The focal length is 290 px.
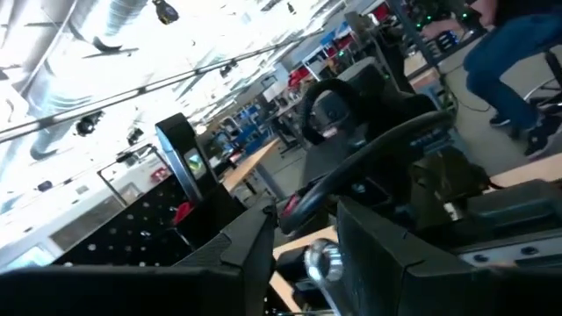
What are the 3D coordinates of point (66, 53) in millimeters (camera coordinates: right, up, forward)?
(-2061, 1023, 2677)

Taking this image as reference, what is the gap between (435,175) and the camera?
0.214 metres

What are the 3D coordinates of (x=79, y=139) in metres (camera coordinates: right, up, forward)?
(-2.950, 0.311, 4.086)

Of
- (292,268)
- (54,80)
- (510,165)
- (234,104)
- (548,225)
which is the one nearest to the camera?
(548,225)

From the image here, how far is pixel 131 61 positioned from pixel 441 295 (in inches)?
165.91

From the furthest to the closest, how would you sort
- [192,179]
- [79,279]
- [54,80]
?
1. [54,80]
2. [192,179]
3. [79,279]

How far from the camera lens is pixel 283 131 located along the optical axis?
17.950ft

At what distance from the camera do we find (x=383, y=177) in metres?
0.163

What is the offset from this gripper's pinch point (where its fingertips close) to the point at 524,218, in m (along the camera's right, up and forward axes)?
(0.098, -0.007, 0.016)

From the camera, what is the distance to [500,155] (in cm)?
190.3

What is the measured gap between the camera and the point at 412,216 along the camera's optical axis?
165 mm

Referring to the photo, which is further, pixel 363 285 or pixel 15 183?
pixel 15 183

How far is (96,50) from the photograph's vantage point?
9.637 ft

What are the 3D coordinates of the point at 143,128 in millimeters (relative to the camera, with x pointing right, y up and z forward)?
(-2320, 533, 4719)

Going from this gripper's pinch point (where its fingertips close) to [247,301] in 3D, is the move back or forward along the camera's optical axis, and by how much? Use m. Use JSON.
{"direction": "back", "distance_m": 0.048}

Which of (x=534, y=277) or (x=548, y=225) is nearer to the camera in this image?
(x=534, y=277)

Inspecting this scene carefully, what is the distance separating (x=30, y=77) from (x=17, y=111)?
359mm

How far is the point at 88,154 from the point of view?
13.998 feet

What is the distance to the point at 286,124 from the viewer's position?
5.428 m

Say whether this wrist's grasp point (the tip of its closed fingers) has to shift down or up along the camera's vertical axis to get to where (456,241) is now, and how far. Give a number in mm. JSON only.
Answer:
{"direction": "down", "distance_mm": 23}

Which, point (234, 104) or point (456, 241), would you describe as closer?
point (456, 241)

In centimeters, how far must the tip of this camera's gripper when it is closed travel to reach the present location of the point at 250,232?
4.0

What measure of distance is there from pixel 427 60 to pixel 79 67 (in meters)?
3.251

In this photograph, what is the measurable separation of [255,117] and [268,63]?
1.066m

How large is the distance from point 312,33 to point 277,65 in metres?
0.865

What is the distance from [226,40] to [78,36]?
2.846 m

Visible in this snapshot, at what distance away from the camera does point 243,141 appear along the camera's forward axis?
523.0cm
